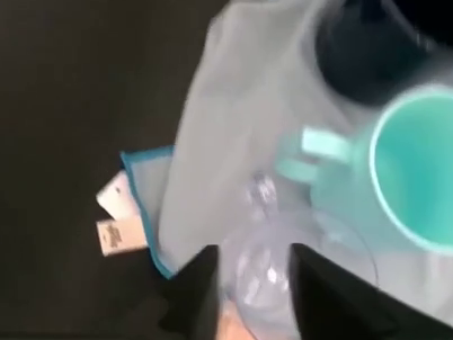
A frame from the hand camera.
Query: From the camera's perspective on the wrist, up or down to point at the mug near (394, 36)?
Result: up
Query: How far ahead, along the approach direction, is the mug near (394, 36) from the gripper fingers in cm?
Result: 12.6 cm
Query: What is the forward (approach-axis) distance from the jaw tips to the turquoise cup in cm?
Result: 13.2 cm
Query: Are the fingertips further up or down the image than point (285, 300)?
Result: up
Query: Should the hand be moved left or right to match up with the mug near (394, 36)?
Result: right
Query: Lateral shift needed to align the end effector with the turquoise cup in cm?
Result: right 11.8 cm
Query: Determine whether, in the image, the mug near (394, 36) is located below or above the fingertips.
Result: above
